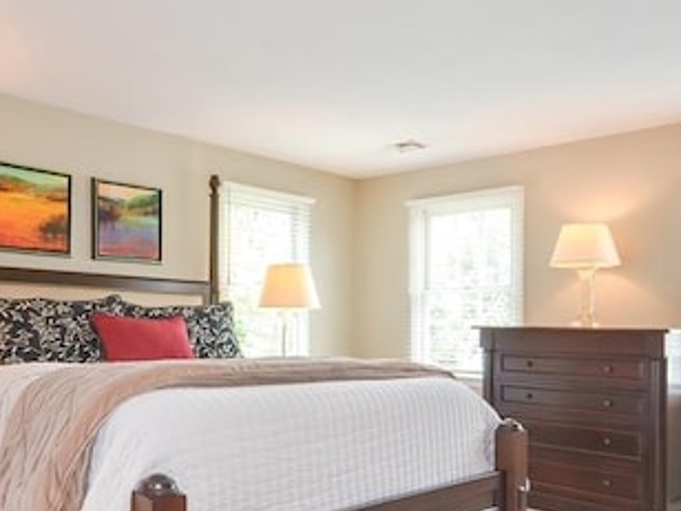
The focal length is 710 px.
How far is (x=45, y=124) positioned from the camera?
412 cm

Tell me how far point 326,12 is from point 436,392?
5.33ft

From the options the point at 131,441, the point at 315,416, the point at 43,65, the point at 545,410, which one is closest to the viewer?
the point at 131,441

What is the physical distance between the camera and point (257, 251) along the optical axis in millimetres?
5376

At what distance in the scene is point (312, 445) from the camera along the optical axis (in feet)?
7.64

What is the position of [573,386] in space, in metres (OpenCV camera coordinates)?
(1.33, 0.77, 4.27)

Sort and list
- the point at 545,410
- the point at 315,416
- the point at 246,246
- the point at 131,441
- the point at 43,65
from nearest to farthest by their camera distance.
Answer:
the point at 131,441 → the point at 315,416 → the point at 43,65 → the point at 545,410 → the point at 246,246

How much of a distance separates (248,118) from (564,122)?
1.95 m

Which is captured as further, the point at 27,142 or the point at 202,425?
the point at 27,142

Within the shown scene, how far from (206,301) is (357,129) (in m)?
1.53

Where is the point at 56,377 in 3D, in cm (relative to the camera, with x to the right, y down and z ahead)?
(-104, 44, 248)

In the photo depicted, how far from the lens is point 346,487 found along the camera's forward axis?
2428 mm

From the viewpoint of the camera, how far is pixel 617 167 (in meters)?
4.90

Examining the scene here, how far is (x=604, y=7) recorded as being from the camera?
3.08 m

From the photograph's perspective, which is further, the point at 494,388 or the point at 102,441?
the point at 494,388

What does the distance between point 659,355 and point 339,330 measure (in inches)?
106

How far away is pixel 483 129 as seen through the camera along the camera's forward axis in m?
4.82

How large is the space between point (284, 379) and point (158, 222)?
7.91ft

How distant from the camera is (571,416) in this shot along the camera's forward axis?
168 inches

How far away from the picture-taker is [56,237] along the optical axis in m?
4.10

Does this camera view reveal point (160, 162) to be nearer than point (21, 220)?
No

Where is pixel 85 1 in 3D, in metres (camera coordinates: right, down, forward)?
(-1.03, -1.01, 2.85)

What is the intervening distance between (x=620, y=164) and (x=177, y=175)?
289 cm
